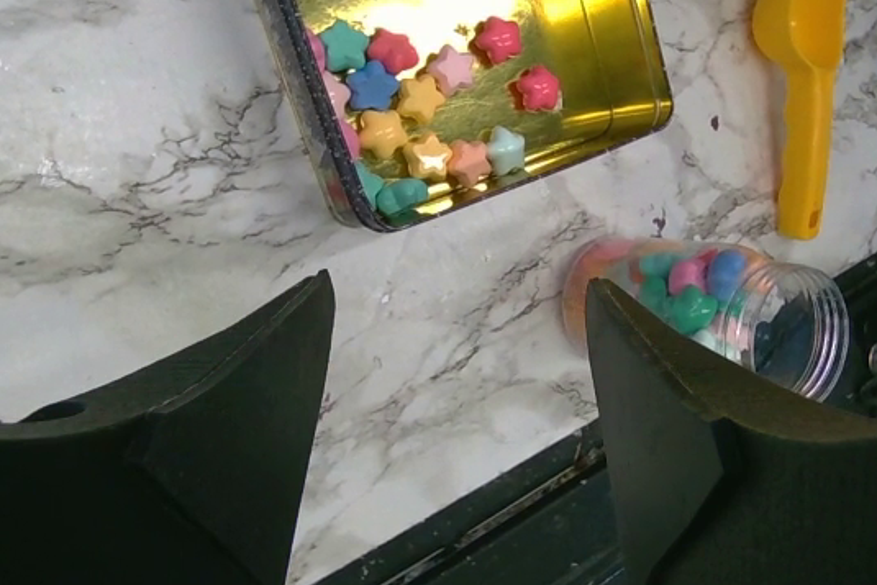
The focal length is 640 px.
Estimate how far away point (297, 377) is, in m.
0.119
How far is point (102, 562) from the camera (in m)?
0.063
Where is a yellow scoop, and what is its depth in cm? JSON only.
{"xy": [797, 22], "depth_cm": 39.2}
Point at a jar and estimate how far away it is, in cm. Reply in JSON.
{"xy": [767, 313], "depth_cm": 28.2}
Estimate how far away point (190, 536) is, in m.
0.077
